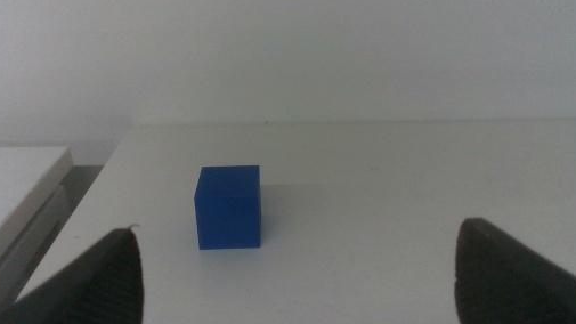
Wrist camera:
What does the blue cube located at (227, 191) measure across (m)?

About 0.051 meters.

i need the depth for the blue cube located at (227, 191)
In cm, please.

About 41.2 centimeters.

